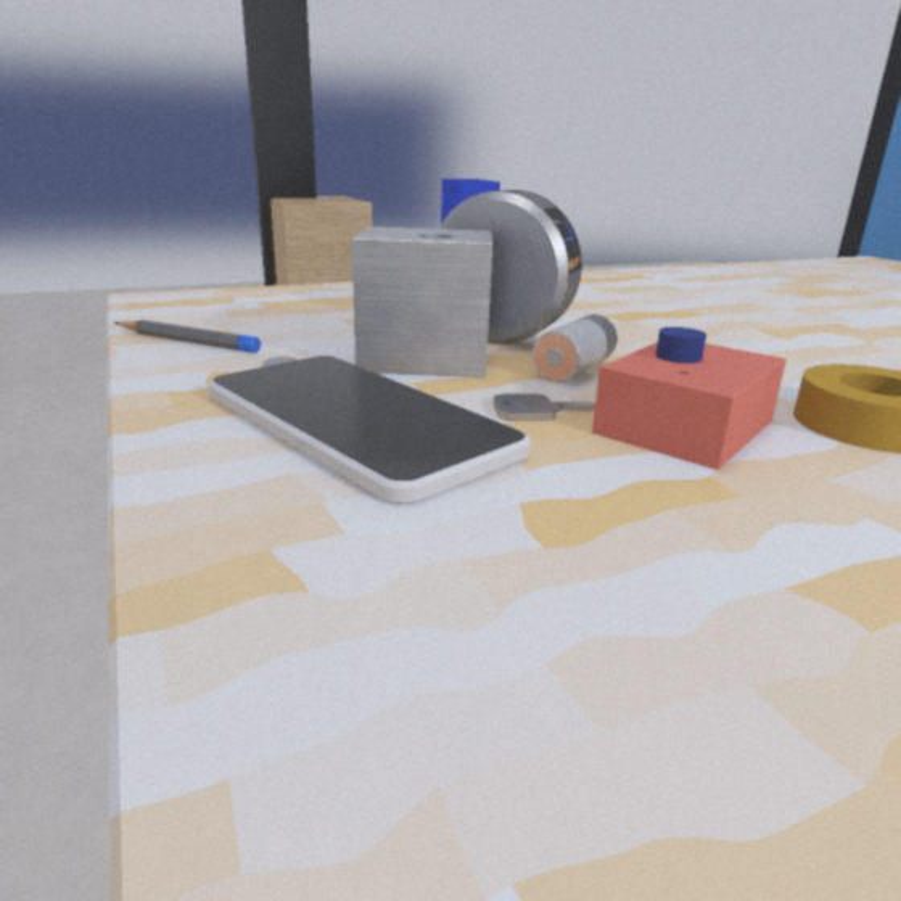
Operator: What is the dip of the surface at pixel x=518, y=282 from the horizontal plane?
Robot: 90 degrees
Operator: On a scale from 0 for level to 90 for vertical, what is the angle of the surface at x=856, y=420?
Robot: 90 degrees
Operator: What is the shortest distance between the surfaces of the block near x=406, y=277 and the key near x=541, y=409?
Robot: 3.5 cm
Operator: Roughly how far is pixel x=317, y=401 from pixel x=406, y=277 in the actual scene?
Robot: 8.3 cm
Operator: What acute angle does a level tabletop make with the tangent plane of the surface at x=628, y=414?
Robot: 90 degrees
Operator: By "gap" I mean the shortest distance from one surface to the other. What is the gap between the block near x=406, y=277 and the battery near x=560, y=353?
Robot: 2.3 cm
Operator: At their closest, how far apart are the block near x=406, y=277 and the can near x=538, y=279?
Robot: 1.1 cm
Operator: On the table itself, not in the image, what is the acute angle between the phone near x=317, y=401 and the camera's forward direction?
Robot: 44 degrees
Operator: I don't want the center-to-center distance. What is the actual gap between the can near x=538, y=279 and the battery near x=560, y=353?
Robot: 1.3 cm
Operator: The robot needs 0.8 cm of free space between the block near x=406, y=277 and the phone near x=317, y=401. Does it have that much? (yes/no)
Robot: No
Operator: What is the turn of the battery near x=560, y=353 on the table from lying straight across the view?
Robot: 56 degrees
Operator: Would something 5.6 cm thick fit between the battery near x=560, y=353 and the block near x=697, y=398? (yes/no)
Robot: No
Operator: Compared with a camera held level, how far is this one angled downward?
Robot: 24 degrees
